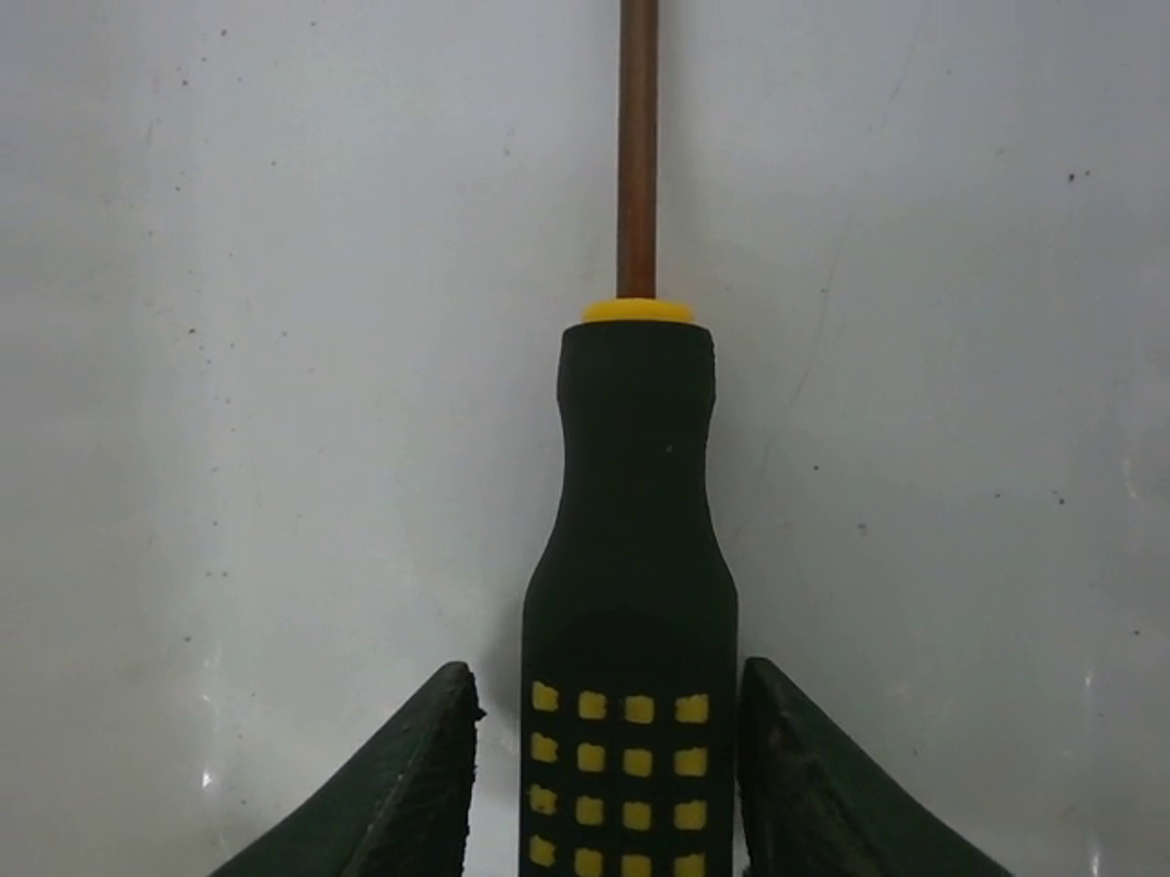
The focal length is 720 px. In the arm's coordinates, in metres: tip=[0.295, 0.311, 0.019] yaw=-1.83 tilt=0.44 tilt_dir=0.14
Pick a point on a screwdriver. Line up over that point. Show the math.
Screwdriver: at (633, 602)
Spot straight below the gripper: (607, 700)
Offset right in the image: about 0.006 m
Offset up in the image: about 0.017 m
Image right, in the arm's axes = (cos(yaw), sin(yaw)) = (cos(-1.83), sin(-1.83)) = (-0.256, -0.967)
Image up, in the arm's axes = (-sin(yaw), cos(yaw)) = (0.967, -0.256)
Move = offset right * image right + offset up * image up = 0.006 * (-0.256, -0.967) + 0.017 * (0.967, -0.256) = (0.015, -0.010) m
Target = tip + move = (0.295, 0.311) + (0.015, -0.010) = (0.310, 0.301) m
Length of the move = sqrt(0.015^2 + (-0.010)^2) = 0.018 m
Already lined up (within 0.02 m)? 0.018 < 0.02, so yes
